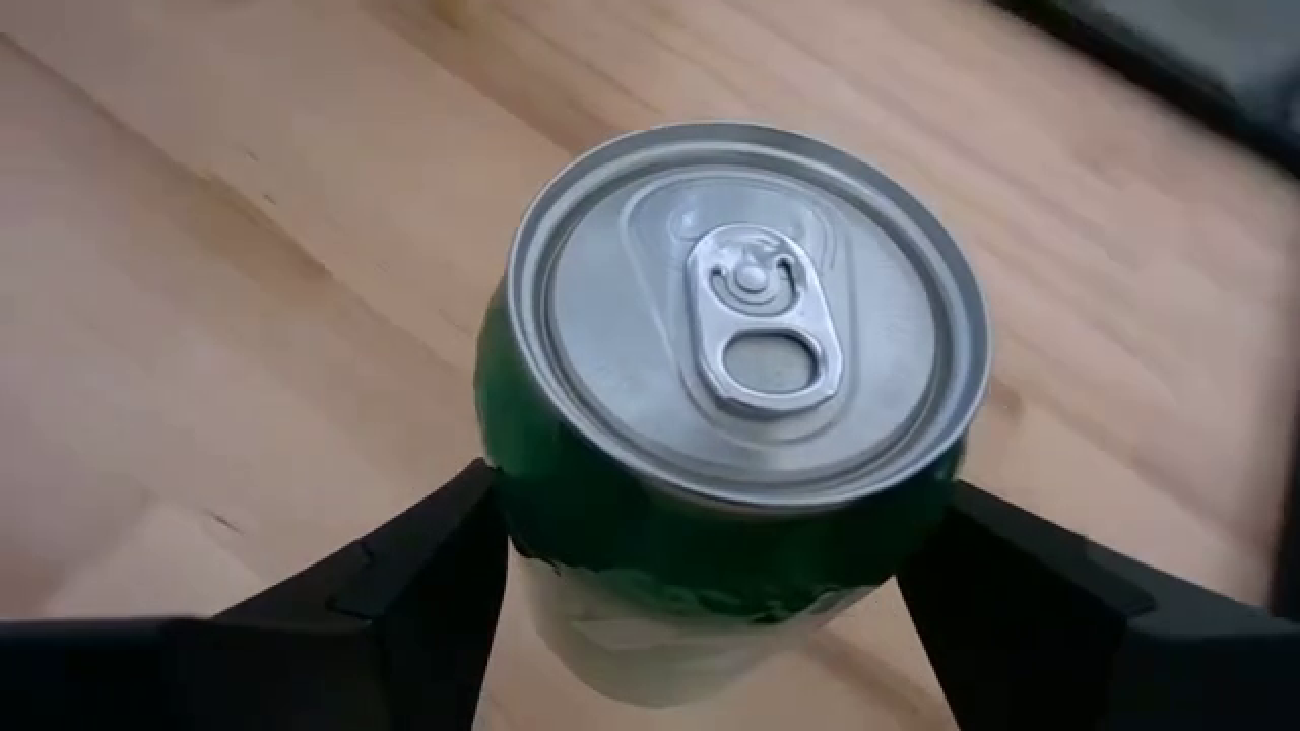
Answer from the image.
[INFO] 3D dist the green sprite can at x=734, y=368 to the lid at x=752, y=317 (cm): 0.7
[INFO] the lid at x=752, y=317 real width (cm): 5.8
